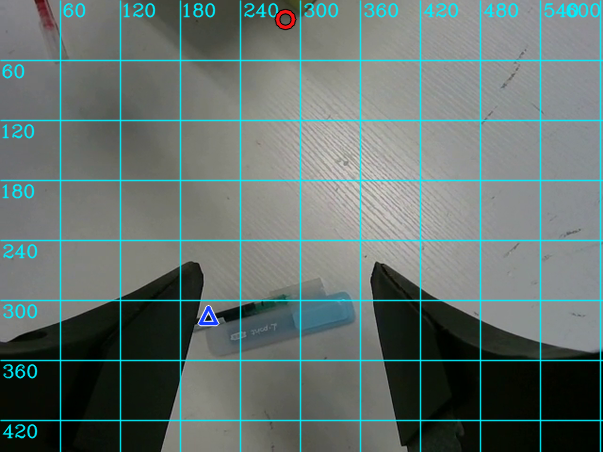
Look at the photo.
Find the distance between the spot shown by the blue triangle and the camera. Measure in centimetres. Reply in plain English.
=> The spot shown by the blue triangle appears at a camera distance of 30.2 cm.
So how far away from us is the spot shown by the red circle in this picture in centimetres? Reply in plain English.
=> Relative to the camera, the spot shown by the red circle sits at a depth of 31.6 cm.
